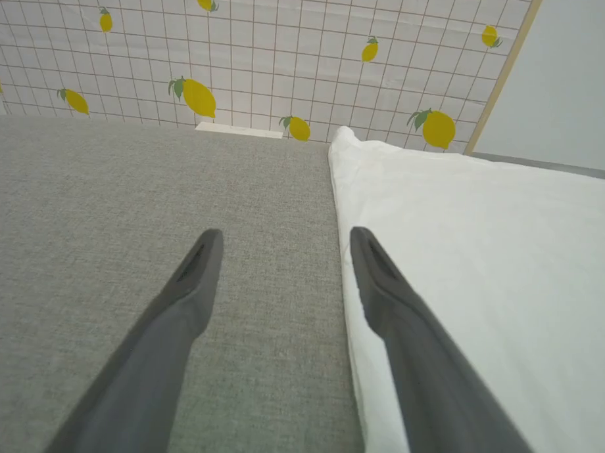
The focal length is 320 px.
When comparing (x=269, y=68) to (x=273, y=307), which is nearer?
(x=273, y=307)

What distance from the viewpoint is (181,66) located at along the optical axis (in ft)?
2.27

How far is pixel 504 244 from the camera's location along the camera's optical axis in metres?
0.21

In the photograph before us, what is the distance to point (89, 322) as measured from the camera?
138mm

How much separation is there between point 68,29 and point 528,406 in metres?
0.94

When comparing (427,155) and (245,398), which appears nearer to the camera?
(245,398)

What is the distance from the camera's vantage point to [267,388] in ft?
0.42

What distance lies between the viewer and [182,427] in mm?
114

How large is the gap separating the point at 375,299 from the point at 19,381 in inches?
5.51

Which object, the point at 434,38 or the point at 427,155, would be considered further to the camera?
the point at 434,38

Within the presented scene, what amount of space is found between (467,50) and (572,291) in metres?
0.62

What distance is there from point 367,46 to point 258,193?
0.57 m

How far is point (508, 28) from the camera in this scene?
2.035 ft

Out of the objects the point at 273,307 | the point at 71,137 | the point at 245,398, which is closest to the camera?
the point at 245,398

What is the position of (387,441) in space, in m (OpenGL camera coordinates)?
(0.030, -0.076, -0.118)

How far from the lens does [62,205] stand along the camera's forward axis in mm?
194

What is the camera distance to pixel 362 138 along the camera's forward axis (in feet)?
2.56

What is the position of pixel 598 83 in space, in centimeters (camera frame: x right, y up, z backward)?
(73.7, 35.8, -82.6)

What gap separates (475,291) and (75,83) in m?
0.92

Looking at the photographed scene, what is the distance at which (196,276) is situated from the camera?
8.9 centimetres

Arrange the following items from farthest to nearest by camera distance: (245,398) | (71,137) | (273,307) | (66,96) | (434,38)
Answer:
(66,96) > (434,38) > (71,137) > (273,307) > (245,398)

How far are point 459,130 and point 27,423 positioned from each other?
2.752 feet

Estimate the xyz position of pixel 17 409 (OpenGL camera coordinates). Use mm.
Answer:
(-106, -69, -110)
